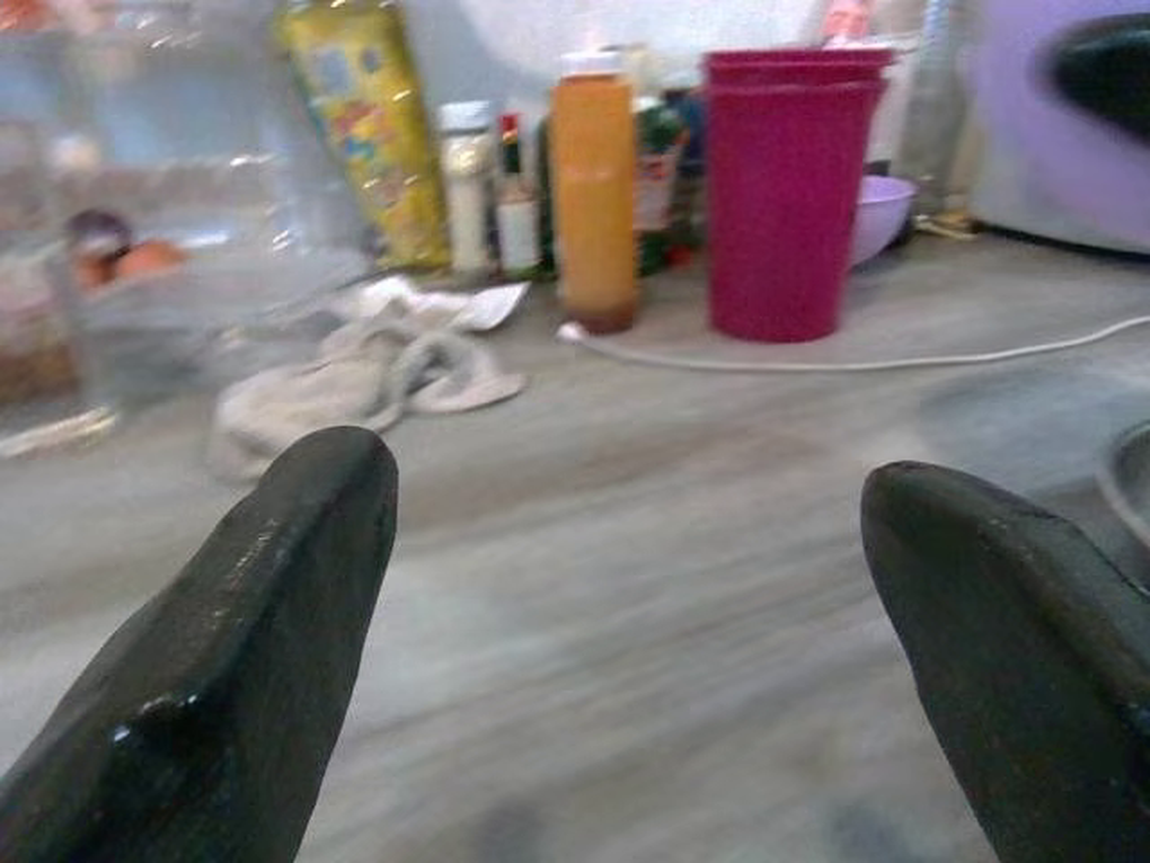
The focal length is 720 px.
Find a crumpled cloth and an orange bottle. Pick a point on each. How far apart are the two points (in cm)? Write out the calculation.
Crumpled cloth: at (358, 378), depth: about 36.3 cm
Orange bottle: at (592, 189), depth: about 43.2 cm
Difference in the image plane: about 16.7 cm
Depth difference = 43.2 - 36.3 = 6.9 cm
Straight-line distance = sqrt(difference in the image plane^2 + depth difference^2) = sqrt(16.7^2 + 6.9^2) = 18.1 cm
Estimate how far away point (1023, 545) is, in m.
0.071
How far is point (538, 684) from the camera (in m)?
0.210
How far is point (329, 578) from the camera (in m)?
0.075
